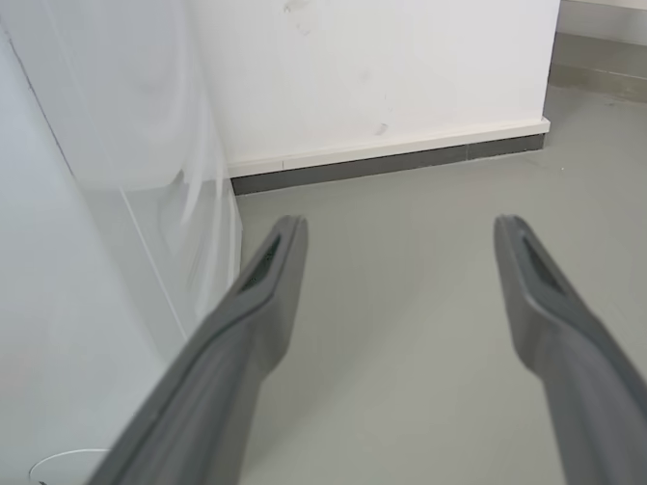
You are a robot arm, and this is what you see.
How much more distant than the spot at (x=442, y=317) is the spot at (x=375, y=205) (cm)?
22.6
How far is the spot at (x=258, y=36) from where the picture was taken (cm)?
81.2
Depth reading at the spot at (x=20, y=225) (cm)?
31.8
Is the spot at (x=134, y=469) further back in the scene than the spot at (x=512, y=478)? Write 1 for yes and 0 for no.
0
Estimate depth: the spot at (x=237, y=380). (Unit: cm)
8.3
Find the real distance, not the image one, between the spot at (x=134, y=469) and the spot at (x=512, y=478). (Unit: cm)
55.9
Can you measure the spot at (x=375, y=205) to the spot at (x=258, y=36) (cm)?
37.0
